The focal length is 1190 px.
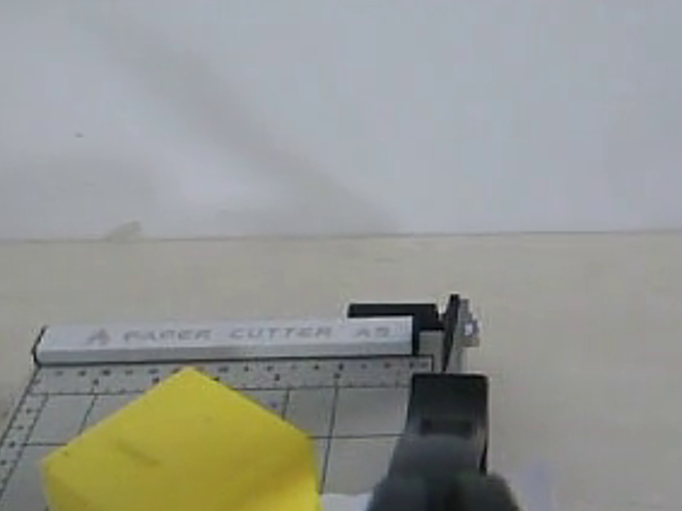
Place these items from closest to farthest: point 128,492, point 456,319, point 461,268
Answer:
1. point 128,492
2. point 456,319
3. point 461,268

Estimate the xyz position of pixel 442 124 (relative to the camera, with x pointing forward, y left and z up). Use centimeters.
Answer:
(61.6, -5.3, 6.8)

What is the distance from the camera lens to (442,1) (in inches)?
22.70

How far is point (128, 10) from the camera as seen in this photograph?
1.977ft

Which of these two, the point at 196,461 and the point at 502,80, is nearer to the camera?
the point at 196,461

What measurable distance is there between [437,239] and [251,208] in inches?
4.10

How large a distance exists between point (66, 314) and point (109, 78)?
0.404 feet

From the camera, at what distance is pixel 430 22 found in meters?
0.583

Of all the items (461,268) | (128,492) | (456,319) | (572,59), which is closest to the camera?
(128,492)

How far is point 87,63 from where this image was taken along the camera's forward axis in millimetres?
623

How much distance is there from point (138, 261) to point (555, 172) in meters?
0.230

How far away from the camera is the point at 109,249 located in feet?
2.209

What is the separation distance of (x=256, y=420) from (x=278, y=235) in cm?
28.4

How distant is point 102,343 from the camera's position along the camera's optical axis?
0.523 m

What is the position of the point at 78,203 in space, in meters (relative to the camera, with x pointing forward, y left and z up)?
(0.675, 0.145, 0.029)

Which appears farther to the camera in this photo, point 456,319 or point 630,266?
point 630,266

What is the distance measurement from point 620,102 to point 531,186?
0.068 m

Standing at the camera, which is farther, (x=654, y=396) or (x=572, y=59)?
(x=572, y=59)

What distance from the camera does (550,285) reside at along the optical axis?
0.601 metres

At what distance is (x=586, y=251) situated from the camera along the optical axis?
0.624 meters

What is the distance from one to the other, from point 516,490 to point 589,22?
0.232m

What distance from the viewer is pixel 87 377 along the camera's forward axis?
51.6 centimetres

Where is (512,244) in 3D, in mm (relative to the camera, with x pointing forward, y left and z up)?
(636, -92, 6)
